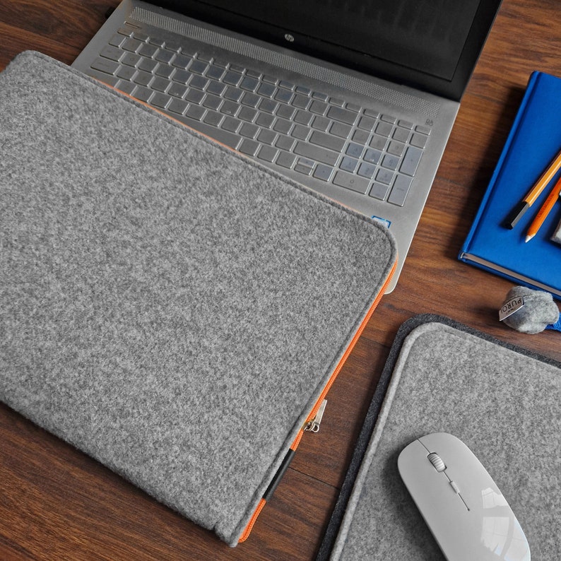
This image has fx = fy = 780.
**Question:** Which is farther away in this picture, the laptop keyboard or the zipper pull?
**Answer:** laptop keyboard

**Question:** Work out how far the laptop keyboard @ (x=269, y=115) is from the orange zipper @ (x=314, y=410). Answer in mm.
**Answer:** 319

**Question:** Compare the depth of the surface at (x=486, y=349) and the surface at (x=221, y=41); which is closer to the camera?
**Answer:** surface at (x=486, y=349)

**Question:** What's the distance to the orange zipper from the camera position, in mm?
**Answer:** 594

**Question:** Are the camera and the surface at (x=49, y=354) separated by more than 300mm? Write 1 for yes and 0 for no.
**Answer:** 1

